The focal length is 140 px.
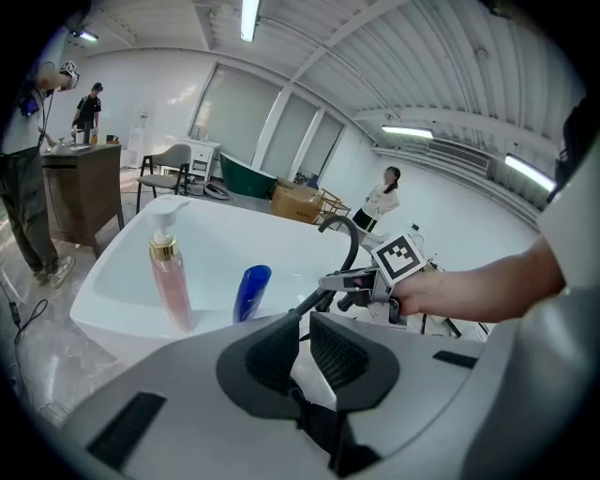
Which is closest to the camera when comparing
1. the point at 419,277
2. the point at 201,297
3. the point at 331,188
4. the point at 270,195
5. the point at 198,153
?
the point at 419,277

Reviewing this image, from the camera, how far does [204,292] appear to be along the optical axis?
0.723 m

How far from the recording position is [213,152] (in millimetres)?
2255

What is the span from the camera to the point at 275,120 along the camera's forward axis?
8.904 ft

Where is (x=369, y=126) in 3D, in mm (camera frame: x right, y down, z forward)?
(1818, -3160, 3009)

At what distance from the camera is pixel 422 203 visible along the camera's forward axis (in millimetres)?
2761

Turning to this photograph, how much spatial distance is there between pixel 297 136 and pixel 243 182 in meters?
1.934

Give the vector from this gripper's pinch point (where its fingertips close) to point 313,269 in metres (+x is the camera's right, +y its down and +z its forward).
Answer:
(0.075, 0.162, 0.975)

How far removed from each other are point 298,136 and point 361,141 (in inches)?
75.21

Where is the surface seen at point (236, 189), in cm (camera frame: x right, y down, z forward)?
(-137.6, -108.6, 269.5)

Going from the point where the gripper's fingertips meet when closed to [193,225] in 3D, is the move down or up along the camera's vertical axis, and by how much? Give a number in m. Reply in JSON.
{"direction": "up", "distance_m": 0.147}

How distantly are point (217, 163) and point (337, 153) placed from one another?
3.176 meters

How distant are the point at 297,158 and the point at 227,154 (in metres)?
1.757

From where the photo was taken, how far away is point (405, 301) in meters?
0.209

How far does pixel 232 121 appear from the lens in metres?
2.426

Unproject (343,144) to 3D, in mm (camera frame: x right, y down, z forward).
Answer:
(1151, -2760, 3483)

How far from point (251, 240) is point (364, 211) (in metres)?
1.794

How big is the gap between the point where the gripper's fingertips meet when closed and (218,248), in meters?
0.856

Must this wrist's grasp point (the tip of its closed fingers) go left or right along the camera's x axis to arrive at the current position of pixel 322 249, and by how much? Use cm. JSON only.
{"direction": "right", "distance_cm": 14.5}

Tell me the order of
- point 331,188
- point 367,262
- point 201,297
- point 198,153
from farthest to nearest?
point 331,188, point 198,153, point 367,262, point 201,297

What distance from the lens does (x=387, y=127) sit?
2.235 m

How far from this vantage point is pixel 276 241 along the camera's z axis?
0.968m

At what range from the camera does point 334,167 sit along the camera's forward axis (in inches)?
149.81

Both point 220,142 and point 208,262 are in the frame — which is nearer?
point 208,262

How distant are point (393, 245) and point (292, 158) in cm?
396.7

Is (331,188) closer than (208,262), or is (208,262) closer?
(208,262)

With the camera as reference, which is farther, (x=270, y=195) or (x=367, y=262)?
(x=270, y=195)
